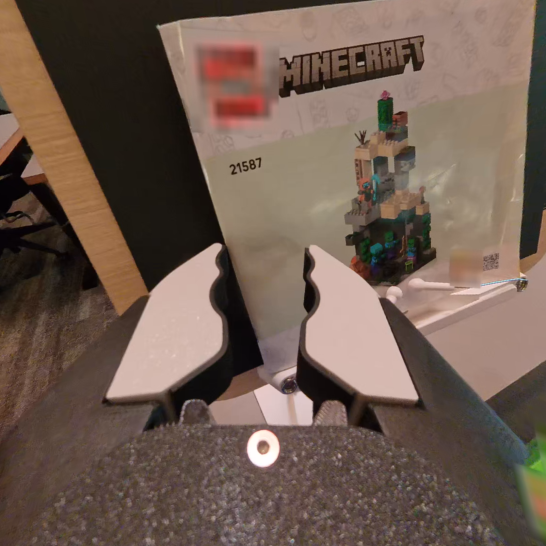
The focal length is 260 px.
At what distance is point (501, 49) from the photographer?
0.151 meters

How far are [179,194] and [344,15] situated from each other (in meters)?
0.115

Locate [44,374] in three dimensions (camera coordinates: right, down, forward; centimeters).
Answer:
(-99.7, 43.9, 113.8)

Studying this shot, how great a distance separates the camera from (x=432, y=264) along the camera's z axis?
186mm

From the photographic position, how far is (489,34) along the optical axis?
0.479ft

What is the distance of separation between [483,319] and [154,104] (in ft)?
1.495

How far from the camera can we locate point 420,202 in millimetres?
167

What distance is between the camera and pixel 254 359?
16.9cm

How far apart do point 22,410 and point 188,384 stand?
4.846 ft

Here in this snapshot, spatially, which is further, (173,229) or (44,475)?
(173,229)

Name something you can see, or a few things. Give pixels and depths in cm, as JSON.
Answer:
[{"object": "white reading stand", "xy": [446, 306], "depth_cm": 19.4}, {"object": "lego instruction booklet", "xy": [294, 207], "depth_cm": 14.2}]

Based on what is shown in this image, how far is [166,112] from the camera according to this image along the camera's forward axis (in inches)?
4.45

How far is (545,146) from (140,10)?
262 millimetres

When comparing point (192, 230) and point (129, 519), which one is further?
point (192, 230)

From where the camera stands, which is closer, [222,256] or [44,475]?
[44,475]

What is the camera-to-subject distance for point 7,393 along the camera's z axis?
109.3cm

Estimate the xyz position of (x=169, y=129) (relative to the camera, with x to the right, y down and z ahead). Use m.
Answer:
(-0.047, -0.064, 0.115)

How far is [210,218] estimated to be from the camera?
0.133 m
